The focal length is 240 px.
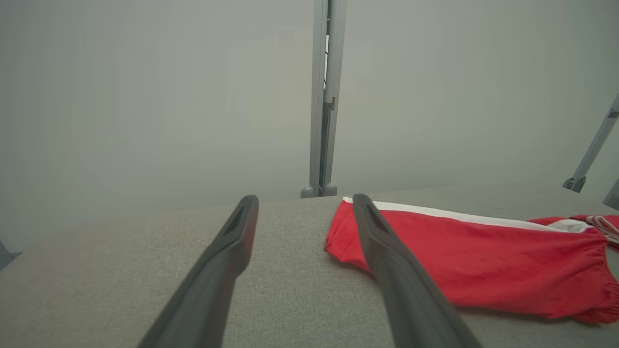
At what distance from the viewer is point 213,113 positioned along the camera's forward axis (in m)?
0.606

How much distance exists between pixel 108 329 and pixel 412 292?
11.42 inches

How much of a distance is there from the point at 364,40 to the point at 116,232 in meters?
0.663

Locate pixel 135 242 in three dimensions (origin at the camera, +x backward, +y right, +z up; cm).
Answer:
(-33.0, -25.3, -8.6)

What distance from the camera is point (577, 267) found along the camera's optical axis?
22.5 centimetres

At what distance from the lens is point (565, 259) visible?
23.9cm

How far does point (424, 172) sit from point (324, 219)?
0.573 meters

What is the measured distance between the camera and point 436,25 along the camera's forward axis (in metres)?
0.601

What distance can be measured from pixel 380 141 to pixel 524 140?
0.538 m

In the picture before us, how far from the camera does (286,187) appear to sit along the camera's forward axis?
0.746 metres

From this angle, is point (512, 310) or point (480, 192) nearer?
point (512, 310)

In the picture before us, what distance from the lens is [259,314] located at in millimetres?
230

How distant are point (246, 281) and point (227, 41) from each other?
530mm

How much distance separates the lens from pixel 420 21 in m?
0.591

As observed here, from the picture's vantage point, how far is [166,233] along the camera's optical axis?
1.147 ft

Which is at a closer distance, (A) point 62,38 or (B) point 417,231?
(B) point 417,231

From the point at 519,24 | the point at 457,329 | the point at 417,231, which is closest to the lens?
the point at 457,329

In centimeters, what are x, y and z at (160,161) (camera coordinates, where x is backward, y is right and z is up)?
(-63.9, -41.4, 5.9)

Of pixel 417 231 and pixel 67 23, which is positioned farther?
pixel 67 23

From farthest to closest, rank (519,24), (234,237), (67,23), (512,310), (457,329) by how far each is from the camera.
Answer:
1. (519,24)
2. (67,23)
3. (512,310)
4. (234,237)
5. (457,329)

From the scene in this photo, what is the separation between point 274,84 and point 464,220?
1.671ft

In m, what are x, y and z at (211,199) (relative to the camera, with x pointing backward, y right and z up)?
(-0.720, -0.308, -0.051)

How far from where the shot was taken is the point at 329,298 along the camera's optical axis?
0.248 meters
